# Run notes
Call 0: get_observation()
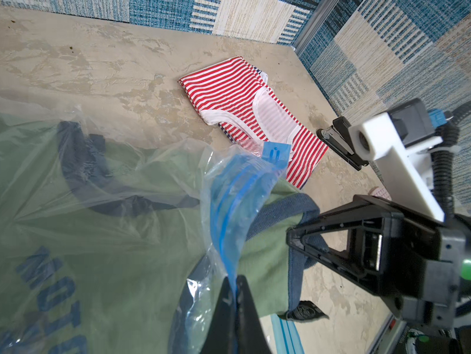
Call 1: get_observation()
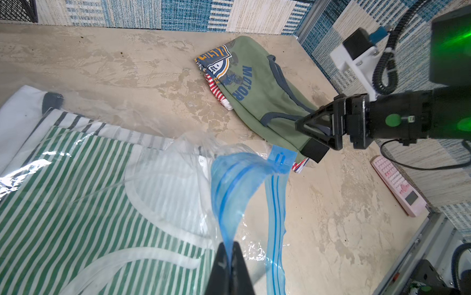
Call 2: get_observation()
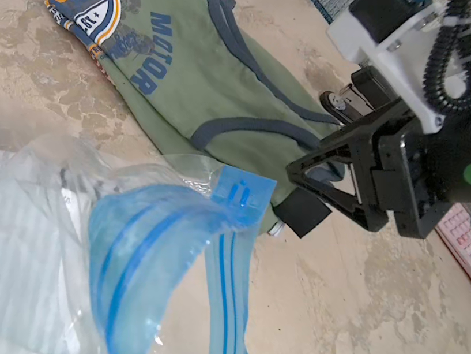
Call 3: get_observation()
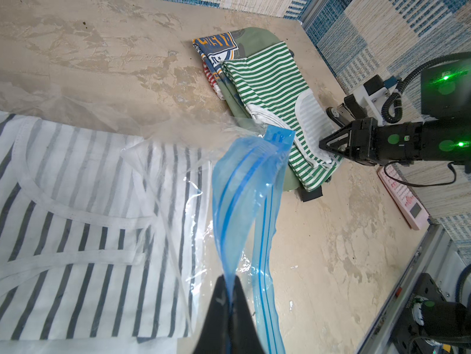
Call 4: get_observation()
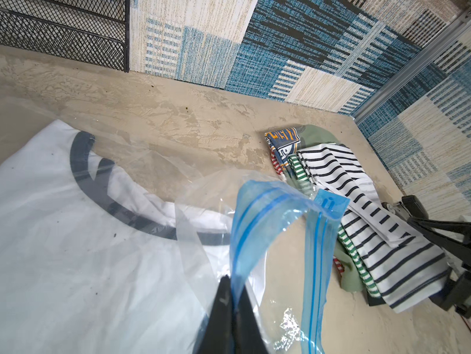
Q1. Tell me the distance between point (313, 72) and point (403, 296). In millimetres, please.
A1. 513 millimeters

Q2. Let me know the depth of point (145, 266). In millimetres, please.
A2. 236 millimeters

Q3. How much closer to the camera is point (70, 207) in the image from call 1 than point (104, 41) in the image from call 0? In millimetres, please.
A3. 137 millimeters

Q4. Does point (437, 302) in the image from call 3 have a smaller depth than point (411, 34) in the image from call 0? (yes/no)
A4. Yes

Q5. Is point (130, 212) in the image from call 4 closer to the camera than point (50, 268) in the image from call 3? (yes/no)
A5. No

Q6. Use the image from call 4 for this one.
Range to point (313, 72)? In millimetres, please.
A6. 558 millimeters

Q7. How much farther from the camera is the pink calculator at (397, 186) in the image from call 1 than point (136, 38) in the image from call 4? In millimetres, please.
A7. 129 millimeters

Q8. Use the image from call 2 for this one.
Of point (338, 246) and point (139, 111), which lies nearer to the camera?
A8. Point (139, 111)

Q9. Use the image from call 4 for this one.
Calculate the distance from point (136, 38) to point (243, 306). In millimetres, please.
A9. 453 millimeters

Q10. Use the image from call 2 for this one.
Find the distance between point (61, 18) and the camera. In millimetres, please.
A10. 386 millimeters

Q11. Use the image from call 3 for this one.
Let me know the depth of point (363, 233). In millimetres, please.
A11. 421 millimeters

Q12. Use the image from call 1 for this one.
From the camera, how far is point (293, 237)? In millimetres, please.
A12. 333 millimeters

